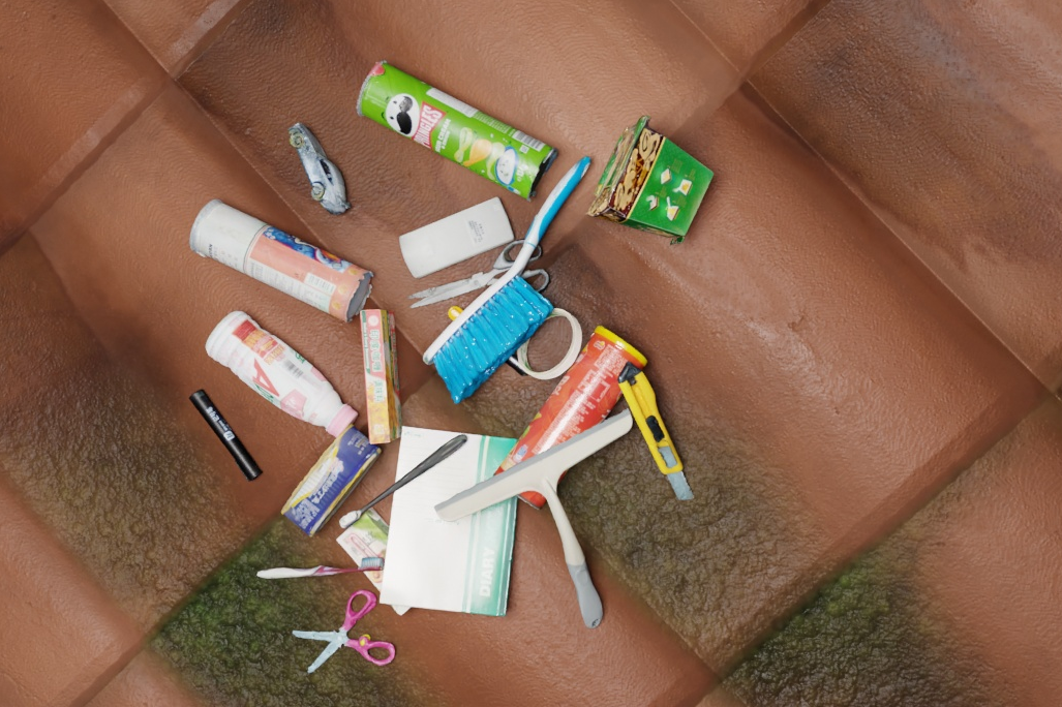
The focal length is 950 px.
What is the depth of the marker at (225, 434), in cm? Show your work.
Edges: (195, 392), (256, 478)
Physical span across the view ≈ 13.2 cm
Span in the image = √((256 - 195)² + (478 - 392)²) = 105 px
Distance from the camera = focal length · physical span / span in the image = 950 · 13.2 / 105 = 119.4 cm
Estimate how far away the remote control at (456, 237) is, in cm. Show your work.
Edges: (403, 259), (508, 216)
Physical span across the view ≈ 13.7 cm
Span in the image = √((508 - 403)² + (259 - 216)²) = 113 px
Distance from the camera = focal length · physical span / span in the image = 950 · 13.7 / 113 = 115.2 cm
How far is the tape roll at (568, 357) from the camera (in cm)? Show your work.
Edges: (577, 317), (525, 374)
Physical span across the view ≈ 9.0 cm
Span in the image = √((577 - 525)² + (374 - 317)²) = 77 px
Distance from the camera = focal length · physical span / span in the image = 950 · 9.0 / 77 = 111.0 cm
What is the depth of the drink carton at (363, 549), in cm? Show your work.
Edges: (344, 530), (409, 608)
Physical span across the view ≈ 12.3 cm
Span in the image = √((409 - 344)² + (608 - 530)²) = 102 px
Distance from the camera = focal length · physical span / span in the image = 950 · 12.3 / 102 = 114.6 cm
